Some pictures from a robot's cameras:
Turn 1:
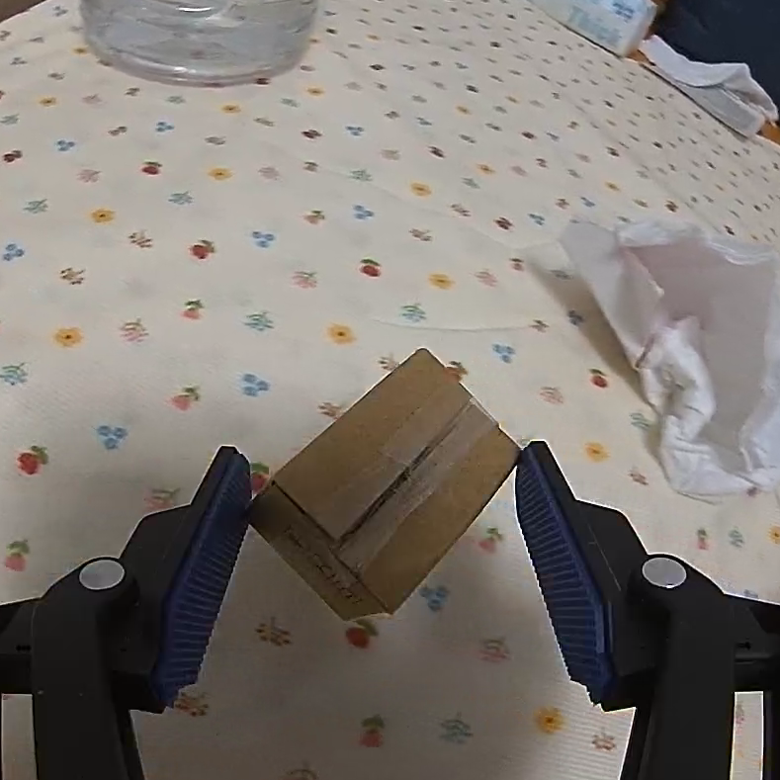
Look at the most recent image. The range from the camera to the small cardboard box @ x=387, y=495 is 10.4 cm.
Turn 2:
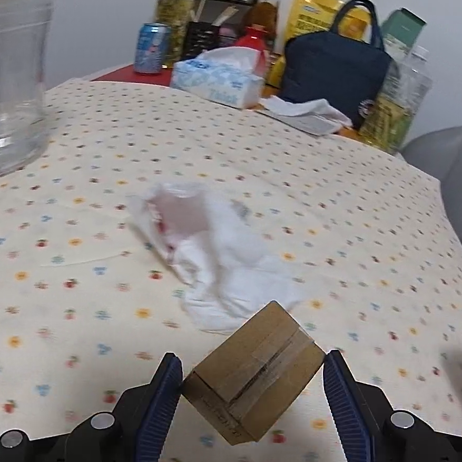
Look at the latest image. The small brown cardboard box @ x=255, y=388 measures 3.2 cm across.
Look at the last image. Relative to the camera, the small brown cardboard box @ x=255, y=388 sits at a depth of 10.2 cm.
